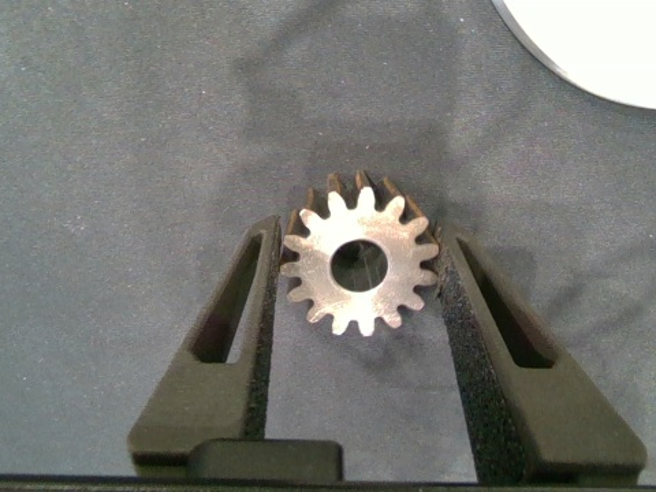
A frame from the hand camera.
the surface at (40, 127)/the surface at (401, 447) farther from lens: The surface at (401, 447)
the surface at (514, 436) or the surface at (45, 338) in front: The surface at (514, 436)
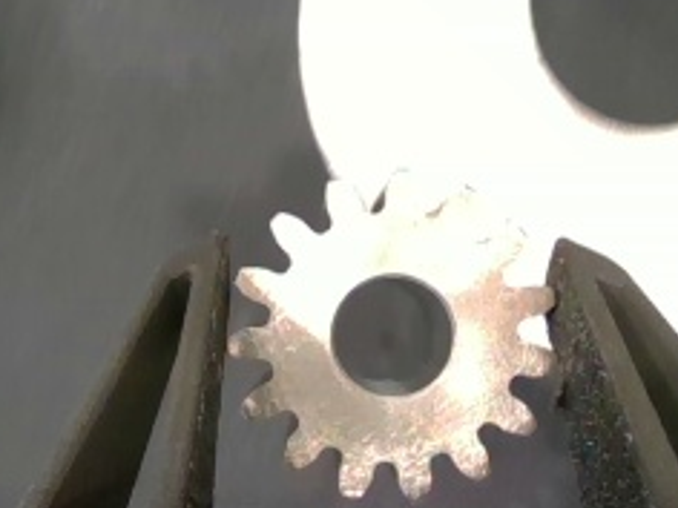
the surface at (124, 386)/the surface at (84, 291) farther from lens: The surface at (84, 291)
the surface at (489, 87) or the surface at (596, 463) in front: The surface at (596, 463)
